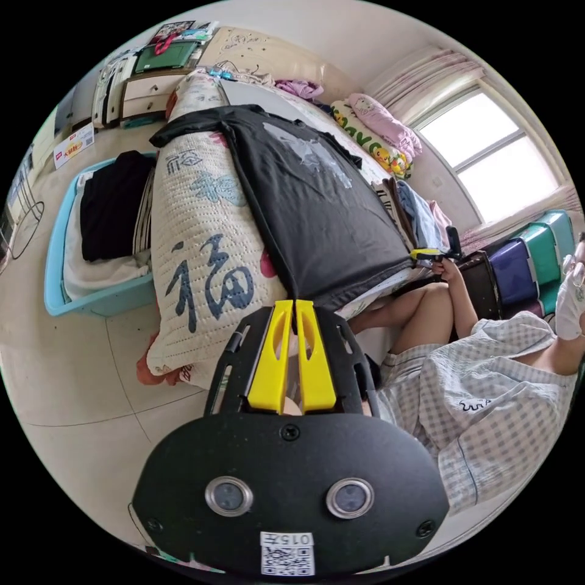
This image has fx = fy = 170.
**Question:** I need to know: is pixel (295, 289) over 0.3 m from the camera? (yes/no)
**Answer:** No

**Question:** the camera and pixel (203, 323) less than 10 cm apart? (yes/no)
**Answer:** No

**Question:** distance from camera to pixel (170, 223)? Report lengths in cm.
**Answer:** Pixel (170, 223) lies at roughly 16 cm from the camera.

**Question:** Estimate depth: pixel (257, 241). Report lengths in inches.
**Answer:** The camera sees pixel (257, 241) at a depth of 7 in.

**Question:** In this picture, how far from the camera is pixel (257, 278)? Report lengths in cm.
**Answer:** The distance from the camera to pixel (257, 278) is 16 cm.

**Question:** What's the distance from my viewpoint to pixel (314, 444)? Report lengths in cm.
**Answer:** In this image, the depth of pixel (314, 444) is roughly 4 cm.

